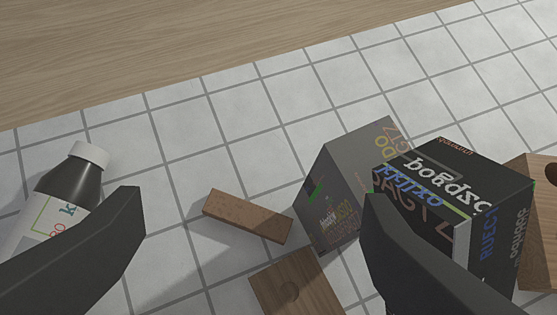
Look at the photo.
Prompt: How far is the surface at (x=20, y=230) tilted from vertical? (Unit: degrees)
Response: 74

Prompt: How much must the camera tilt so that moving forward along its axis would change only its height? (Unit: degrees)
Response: 23

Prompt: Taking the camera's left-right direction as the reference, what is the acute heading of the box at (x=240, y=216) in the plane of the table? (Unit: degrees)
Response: 20

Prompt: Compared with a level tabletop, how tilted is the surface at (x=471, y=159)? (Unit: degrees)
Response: 40

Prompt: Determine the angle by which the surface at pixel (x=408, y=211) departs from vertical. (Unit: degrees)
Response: 0

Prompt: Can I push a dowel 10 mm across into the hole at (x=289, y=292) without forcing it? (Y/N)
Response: Y

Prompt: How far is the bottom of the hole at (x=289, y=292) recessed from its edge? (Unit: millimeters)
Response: 3

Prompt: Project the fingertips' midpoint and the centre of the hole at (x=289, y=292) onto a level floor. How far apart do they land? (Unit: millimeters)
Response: 40

